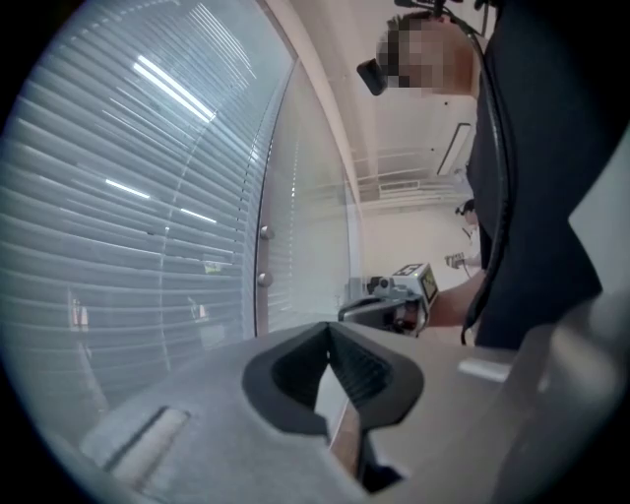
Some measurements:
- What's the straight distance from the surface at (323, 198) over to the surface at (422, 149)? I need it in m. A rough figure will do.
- Best guess: 2.95 metres.
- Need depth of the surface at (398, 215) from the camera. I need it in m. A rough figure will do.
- 3.40 metres from the camera.
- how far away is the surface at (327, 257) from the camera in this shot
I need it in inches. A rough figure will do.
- Estimated at 29 inches.
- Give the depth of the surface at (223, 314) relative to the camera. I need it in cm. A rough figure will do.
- The surface at (223, 314) sits about 22 centimetres away.
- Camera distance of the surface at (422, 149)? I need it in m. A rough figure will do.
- It's about 2.19 metres away.
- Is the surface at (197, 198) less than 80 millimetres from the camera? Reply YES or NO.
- NO
